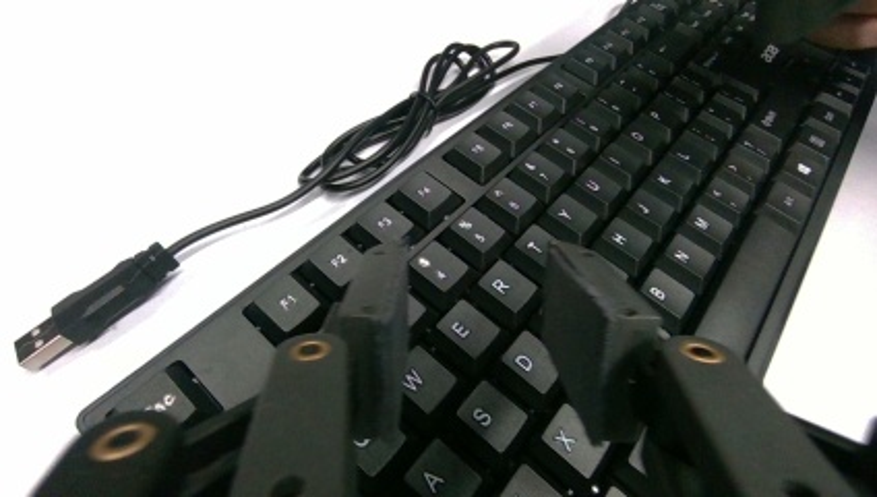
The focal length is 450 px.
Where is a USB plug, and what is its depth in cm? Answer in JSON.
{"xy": [92, 307], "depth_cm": 13.0}
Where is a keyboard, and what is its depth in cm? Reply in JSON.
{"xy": [658, 154], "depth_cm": 18.1}
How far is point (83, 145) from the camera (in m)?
0.179
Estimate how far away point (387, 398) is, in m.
0.074
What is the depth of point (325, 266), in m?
0.130
